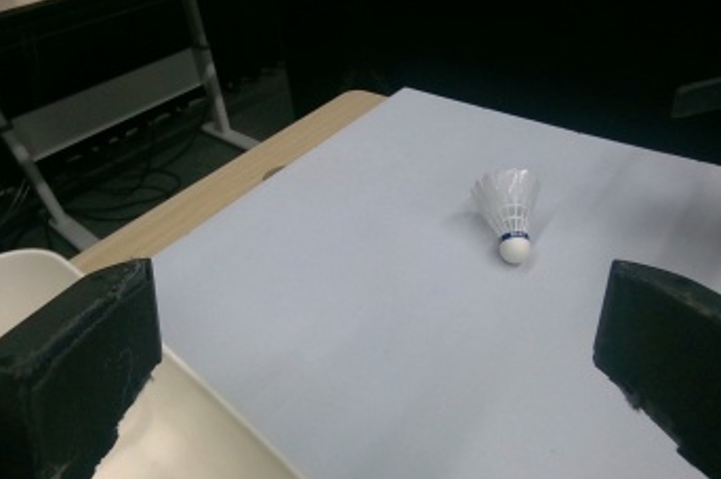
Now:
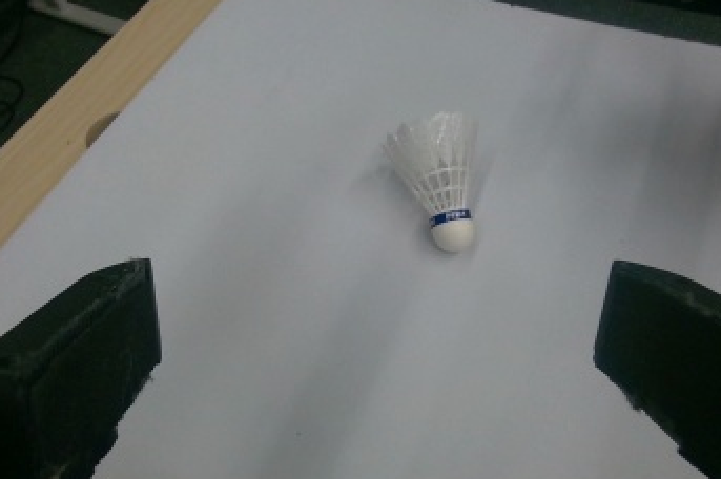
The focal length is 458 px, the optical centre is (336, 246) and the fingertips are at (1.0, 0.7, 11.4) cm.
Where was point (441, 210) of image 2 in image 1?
[508, 231]
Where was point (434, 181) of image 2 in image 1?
[504, 212]
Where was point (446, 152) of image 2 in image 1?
[515, 193]
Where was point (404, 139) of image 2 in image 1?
[486, 183]
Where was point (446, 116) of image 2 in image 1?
[518, 171]
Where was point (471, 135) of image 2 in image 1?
[535, 188]
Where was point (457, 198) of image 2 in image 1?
[520, 225]
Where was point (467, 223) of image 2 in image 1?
[526, 243]
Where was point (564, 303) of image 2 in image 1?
[597, 308]
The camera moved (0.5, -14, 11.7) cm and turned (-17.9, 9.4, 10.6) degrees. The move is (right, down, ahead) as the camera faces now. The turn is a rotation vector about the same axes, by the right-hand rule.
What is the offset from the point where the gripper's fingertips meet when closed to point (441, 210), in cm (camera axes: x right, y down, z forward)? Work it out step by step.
Match in image 1: (508, 231)
Lens distortion: small
With the camera's turn undone = (508, 231) rotated by (17.9, -9.4, -10.6) degrees = (416, 60)
Parallax in y = 60 - 210 = -150 px
Pixels from centre = 60 - 246 = -186 px
Depth = (focal length * move down - pixels from centre * move ahead) / parallax = (458 * (-14) - (-186) * 11.7) / (-150) = (-6412 - (-2176.2)) / (-150) = -4235.8 / (-150) = 28.2 cm
Right of the camera = (x - centre x) * depth / focal length = (441 - 336) * 28.2 / 458 = 6.5 cm
Down from the camera = (y - centre y) * depth / focal length = (210 - 246) * 28.2 / 458 = -2.2 cm
Offset = (right, down, depth) - fingertips = (6.5, -2.2, 28.2) - (1.0, 0.7, 11.4) = (5.5, -2.9, 16.8) cm
Between the fingers? no
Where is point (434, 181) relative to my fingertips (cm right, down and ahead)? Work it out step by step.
Match in image 1: (504, 212)
Lens distortion: small
With the camera's turn undone = (504, 212) rotated by (17.9, -9.4, -10.6) degrees = (410, 40)
Parallax in y = 40 - 181 = -141 px
Pixels from centre = 40 - 246 = -206 px
Depth = (focal length * move down - pixels from centre * move ahead) / parallax = (458 * (-14) - (-206) * 11.7) / (-141) = (-6412 - (-2410.2)) / (-141) = -4001.8 / (-141) = 28.4 cm
Right of the camera = (x - centre x) * depth / focal length = (434 - 336) * 28.4 / 458 = 6.1 cm
Down from the camera = (y - centre y) * depth / focal length = (181 - 246) * 28.4 / 458 = -4.0 cm
Offset = (right, down, depth) - fingertips = (6.1, -4.0, 28.4) - (1.0, 0.7, 11.4) = (5.1, -4.7, 17.0) cm
Between the fingers? no
